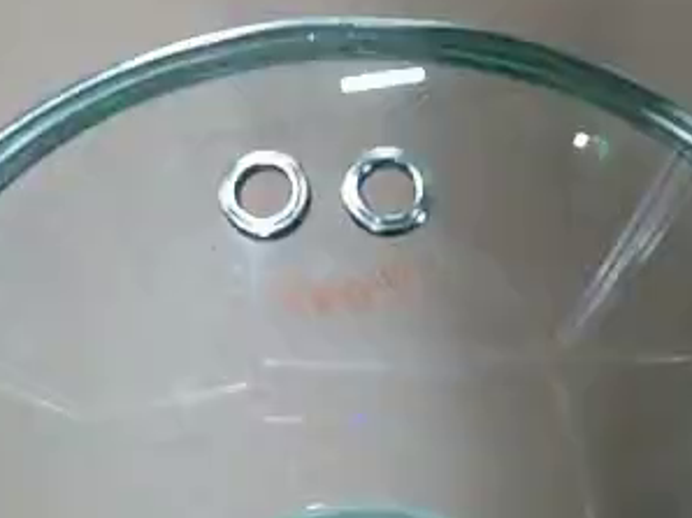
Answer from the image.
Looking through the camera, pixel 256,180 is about 0.20 m away.
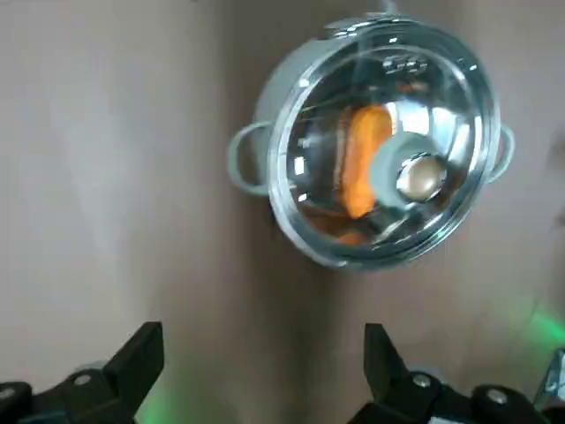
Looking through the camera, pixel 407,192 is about 0.30 m away.
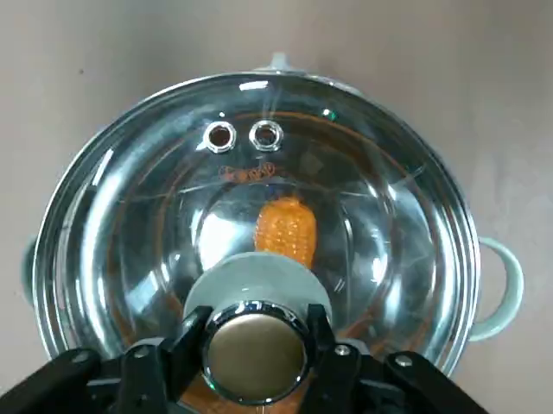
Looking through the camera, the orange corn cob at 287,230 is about 0.25 m away.
